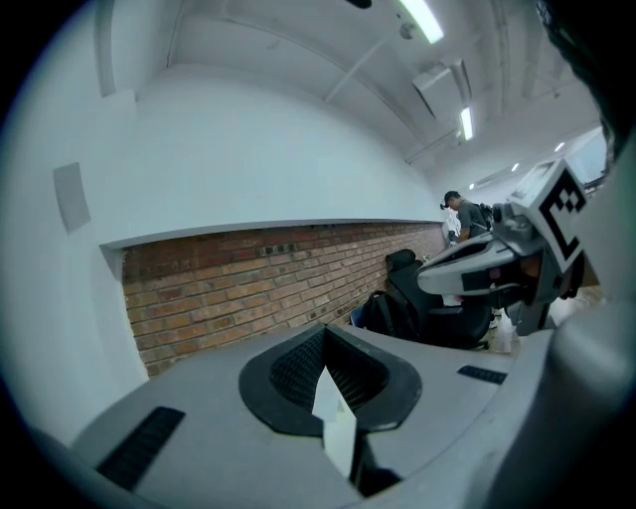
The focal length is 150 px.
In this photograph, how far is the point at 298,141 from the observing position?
0.900 meters

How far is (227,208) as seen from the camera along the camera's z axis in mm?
559

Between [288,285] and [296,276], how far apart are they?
70mm

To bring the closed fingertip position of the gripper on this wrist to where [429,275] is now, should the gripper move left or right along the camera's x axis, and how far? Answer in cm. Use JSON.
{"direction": "right", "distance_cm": 10.6}

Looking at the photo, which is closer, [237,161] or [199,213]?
[199,213]

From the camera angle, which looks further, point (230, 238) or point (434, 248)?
point (434, 248)

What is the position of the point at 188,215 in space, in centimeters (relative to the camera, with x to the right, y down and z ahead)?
(-51.4, -14.8, 46.3)

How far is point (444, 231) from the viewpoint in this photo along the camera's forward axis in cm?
333.2

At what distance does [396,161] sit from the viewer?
208.9cm

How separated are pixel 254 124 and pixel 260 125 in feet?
0.131

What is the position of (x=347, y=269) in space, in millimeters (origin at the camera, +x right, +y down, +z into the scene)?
(190, 119, 1055)

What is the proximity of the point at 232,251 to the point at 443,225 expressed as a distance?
4699mm

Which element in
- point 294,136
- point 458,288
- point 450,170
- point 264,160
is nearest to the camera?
point 458,288

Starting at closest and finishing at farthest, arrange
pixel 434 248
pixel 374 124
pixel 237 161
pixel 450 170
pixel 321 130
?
pixel 237 161, pixel 321 130, pixel 374 124, pixel 434 248, pixel 450 170

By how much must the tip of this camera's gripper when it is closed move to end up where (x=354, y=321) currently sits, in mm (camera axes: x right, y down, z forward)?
(213, 396, 813)

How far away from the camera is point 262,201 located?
661mm

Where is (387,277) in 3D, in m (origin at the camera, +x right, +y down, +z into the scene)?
(0.612, 0.227, 1.308)

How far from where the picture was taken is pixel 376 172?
4.775 feet

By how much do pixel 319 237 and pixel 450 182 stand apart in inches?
183.46

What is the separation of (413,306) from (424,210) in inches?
78.74

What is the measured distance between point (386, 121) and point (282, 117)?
6.874 feet

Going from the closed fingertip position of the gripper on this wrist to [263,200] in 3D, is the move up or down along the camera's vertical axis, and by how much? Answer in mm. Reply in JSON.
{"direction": "up", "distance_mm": 305}

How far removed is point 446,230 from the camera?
3288 mm

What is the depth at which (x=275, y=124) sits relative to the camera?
32.39 inches

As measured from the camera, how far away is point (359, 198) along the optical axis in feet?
3.655

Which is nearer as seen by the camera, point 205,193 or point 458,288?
point 458,288

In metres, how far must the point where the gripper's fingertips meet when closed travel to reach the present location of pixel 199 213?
0.654
